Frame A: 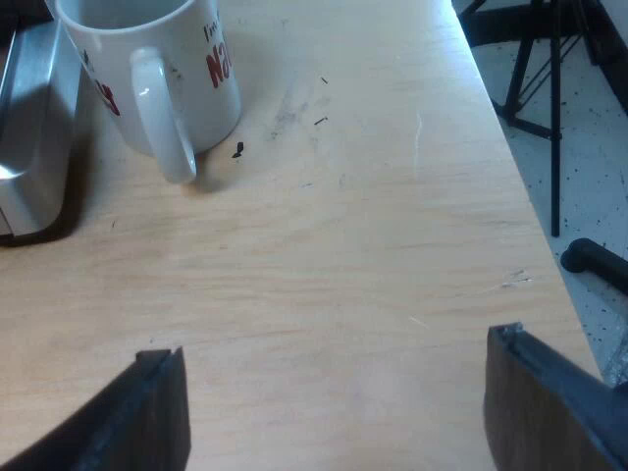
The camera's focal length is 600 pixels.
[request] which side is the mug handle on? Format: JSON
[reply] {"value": "left"}
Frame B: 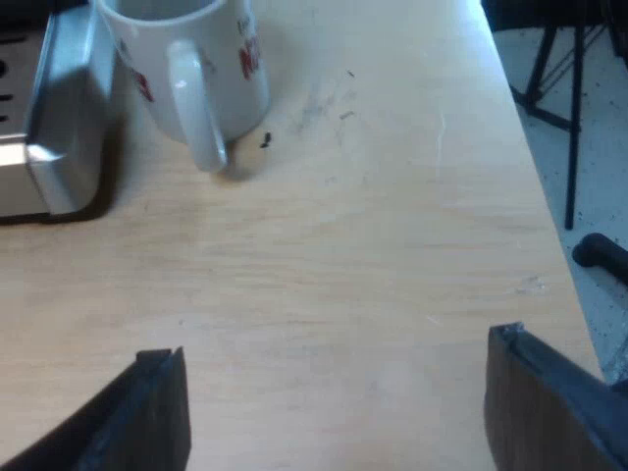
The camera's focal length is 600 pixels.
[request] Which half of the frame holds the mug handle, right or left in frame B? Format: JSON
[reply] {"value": "left"}
